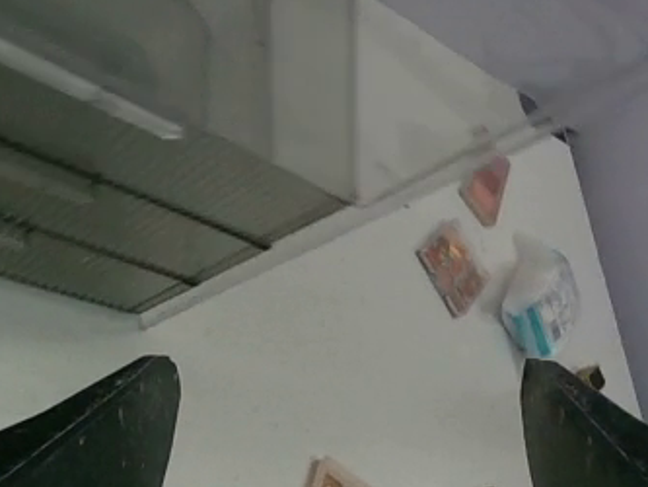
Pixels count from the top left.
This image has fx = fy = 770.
I'd like the distance from the camera to point x=300, y=374. Round it.
48 centimetres
What's the depth of point x=144, y=203 in this frame? Round it.
31 centimetres
Give me the range from the camera to point x=168, y=94. Round it.
26 centimetres
Tell me the distance from the viewpoint to point x=207, y=445. Round it.
41 centimetres
